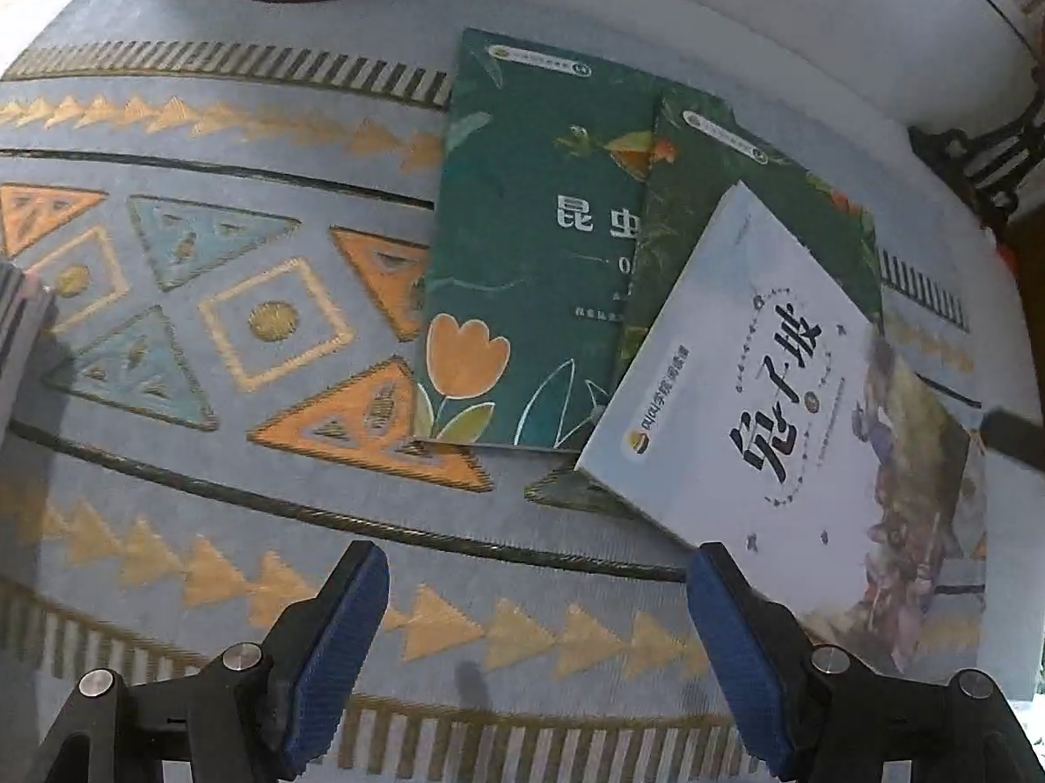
**Question:** How wide do my fingers need to spread to hold the green hardback book at [550, 134] (mm)?
**Answer:** 83

**Question:** Estimate the camera's range to the green hardback book at [550, 134]. Use mm.
**Answer:** 233

**Question:** Estimate the distance between the camera and the white book at [765, 424]. Use mm.
**Answer:** 211

